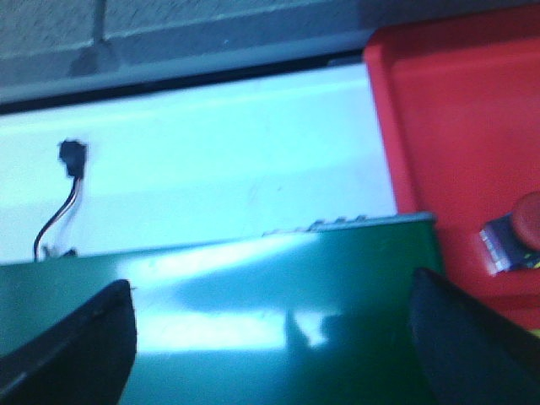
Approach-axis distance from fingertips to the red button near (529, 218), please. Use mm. 124 mm
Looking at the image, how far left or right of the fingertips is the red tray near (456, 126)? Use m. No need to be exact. right 0.15 m
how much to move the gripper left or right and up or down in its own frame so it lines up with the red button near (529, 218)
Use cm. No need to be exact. right 15 cm and down 3 cm
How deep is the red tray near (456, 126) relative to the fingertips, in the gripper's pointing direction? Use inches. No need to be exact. 10 in
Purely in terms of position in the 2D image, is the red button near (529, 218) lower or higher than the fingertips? higher
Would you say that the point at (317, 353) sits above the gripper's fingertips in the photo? no
